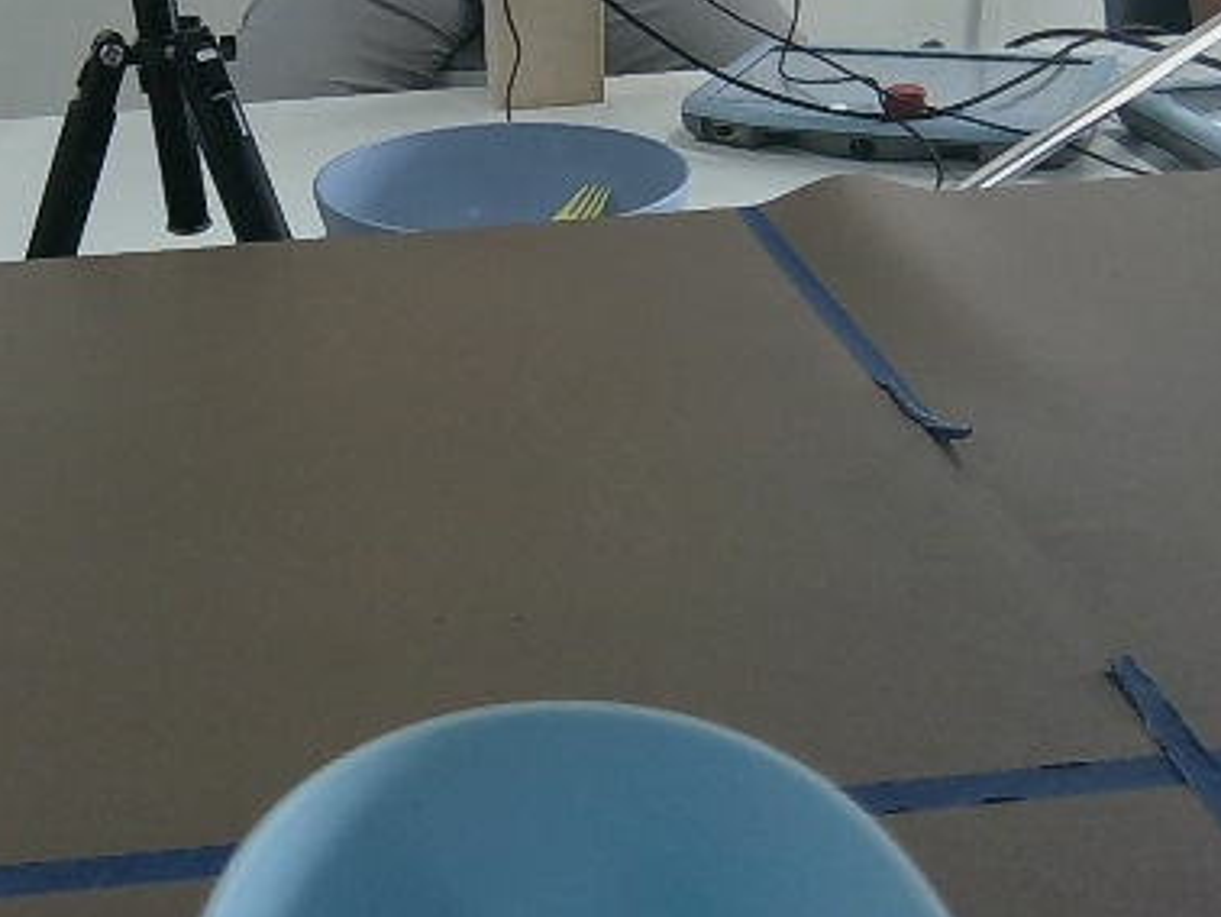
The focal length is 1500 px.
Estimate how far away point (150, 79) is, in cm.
71.4
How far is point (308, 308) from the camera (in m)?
0.609
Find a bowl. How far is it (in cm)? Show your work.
Pixel: (476, 175)
Edge pixels: (314, 190), (681, 158)
Size in pixels = √((681 - 314)² + (190 - 158)²) = 368 px
Real size ≈ 19.6 cm
Distance = focal length × real size / size in pixels = 1500 × 19.6 / 368 = 79.9 cm
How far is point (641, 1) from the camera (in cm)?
151.7
